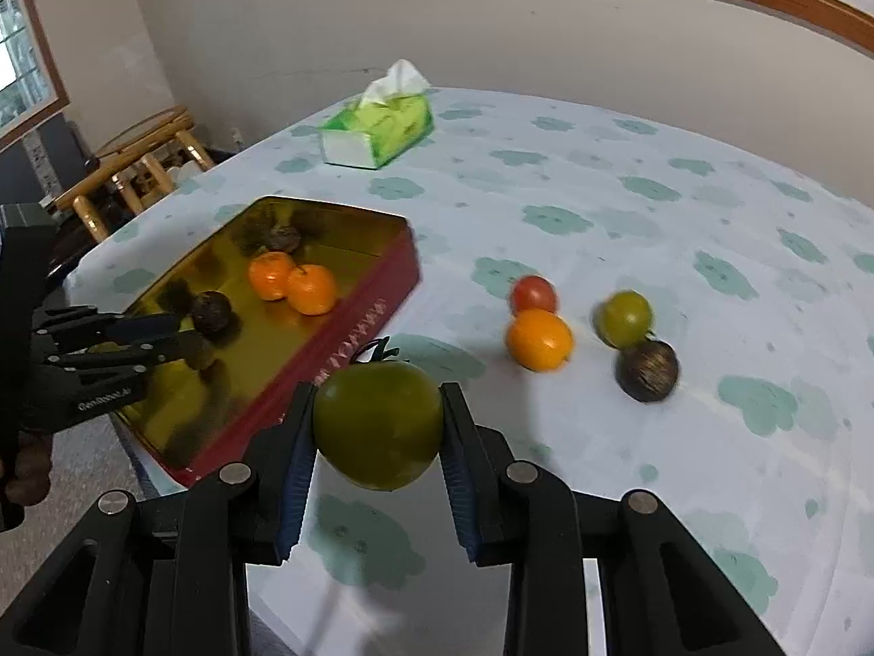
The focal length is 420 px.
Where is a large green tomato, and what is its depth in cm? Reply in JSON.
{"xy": [377, 424], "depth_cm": 9.8}
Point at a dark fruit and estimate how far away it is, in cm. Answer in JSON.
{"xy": [647, 370], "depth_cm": 19.4}
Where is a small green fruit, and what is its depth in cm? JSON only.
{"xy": [623, 317], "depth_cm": 22.1}
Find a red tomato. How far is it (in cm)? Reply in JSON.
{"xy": [534, 294], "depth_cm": 25.0}
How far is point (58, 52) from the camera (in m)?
1.739
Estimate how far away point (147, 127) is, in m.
1.794
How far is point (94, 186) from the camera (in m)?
0.764
